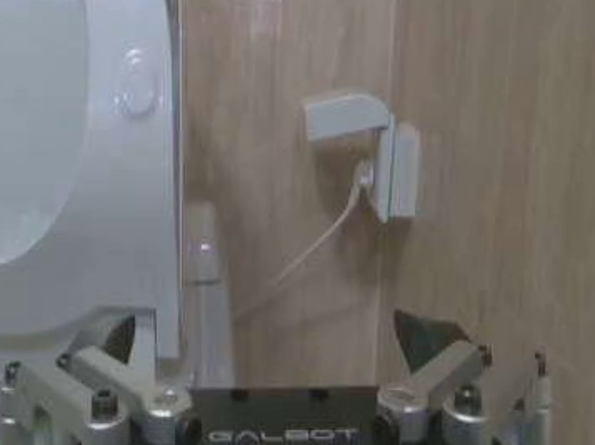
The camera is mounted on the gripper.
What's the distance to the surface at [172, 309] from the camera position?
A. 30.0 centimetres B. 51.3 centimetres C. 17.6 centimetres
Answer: B
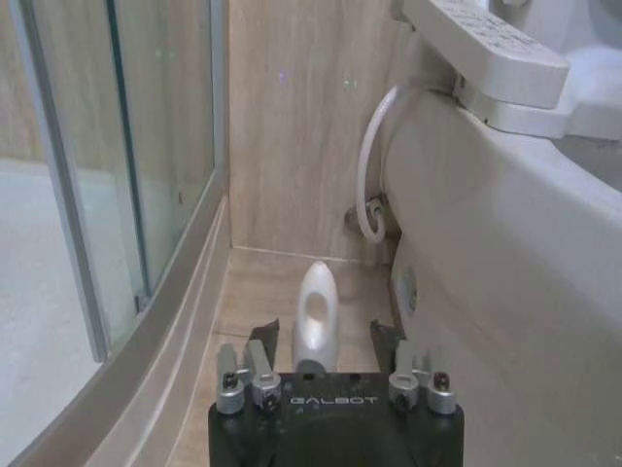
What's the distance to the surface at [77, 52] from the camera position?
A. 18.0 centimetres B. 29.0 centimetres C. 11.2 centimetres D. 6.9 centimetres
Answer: B
